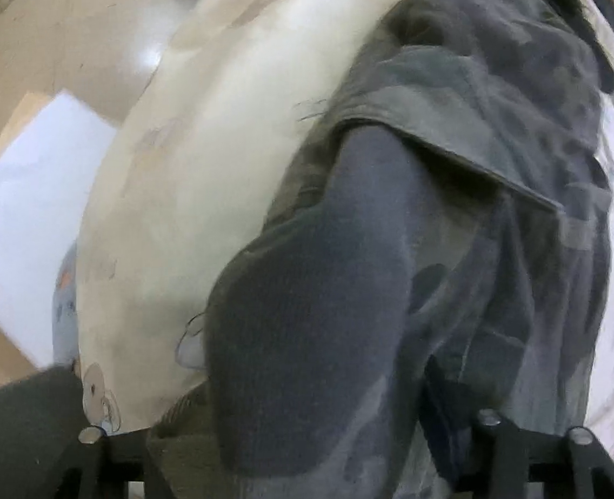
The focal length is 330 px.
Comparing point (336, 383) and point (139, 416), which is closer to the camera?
point (336, 383)

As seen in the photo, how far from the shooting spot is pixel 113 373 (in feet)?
0.423

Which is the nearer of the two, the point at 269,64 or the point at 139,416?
the point at 139,416

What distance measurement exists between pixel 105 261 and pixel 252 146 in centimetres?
9.8

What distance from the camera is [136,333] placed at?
127mm

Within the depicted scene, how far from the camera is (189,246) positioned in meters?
0.126

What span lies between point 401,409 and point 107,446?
0.288ft

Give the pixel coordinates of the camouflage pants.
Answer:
[440,191]

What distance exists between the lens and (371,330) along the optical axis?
0.076 metres

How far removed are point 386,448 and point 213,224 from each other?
102 mm

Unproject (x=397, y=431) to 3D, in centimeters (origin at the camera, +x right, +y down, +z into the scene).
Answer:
(2.6, 5.4, 8.5)

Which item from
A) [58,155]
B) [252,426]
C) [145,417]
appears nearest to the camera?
[252,426]

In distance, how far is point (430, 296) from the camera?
11.0 centimetres

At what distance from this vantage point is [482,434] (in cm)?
6.4

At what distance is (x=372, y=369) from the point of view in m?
0.074

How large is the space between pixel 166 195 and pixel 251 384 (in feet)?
0.323

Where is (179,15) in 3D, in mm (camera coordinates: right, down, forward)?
(-327, -582, 629)

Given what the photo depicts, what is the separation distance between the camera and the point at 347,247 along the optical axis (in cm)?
7.9

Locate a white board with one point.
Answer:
[29, 223]

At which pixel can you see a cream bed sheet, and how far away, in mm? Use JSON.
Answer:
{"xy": [224, 164], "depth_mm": 136}
